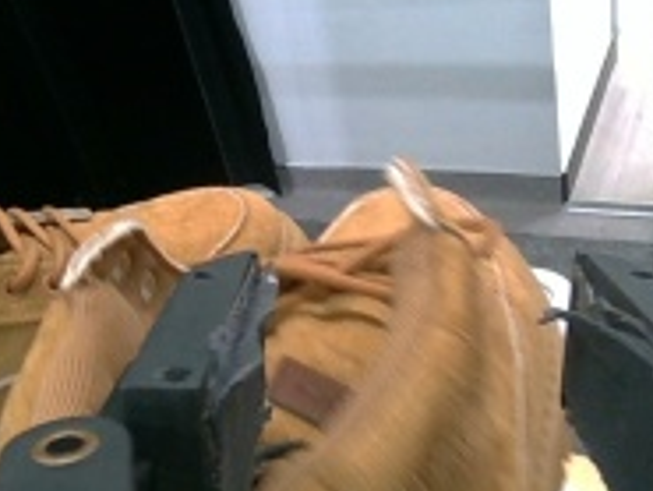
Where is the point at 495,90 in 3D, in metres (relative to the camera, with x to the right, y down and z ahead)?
(0.365, -0.332, 1.645)

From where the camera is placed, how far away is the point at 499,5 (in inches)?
59.82

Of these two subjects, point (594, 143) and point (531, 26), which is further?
point (594, 143)

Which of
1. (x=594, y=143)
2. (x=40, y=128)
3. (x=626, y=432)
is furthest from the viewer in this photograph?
(x=594, y=143)

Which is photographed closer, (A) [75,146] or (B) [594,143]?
(A) [75,146]

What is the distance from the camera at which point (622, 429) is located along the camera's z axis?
0.085 meters

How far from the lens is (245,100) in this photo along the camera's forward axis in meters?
1.757

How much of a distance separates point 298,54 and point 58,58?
1.948 ft

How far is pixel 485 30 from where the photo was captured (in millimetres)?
1565

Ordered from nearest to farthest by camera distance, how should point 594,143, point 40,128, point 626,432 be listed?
point 626,432 < point 40,128 < point 594,143

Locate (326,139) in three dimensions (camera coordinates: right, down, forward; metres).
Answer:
(0.002, -0.263, 1.926)

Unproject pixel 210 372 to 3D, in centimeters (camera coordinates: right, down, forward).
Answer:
(-1.2, 1.3, 7.8)

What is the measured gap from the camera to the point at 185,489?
0.075 metres

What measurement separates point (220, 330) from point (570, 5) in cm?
170.4

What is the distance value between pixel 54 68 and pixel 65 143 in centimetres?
15.8

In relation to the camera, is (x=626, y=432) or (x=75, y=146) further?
(x=75, y=146)

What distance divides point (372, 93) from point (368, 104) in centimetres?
3.1

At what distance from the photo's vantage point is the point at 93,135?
4.760ft

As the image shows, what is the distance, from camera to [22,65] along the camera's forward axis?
1.388 meters

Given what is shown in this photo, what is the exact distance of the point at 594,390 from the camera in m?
0.093

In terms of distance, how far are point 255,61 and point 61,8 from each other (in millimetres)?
565

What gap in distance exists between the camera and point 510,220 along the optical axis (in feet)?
5.662

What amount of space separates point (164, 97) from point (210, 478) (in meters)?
1.428
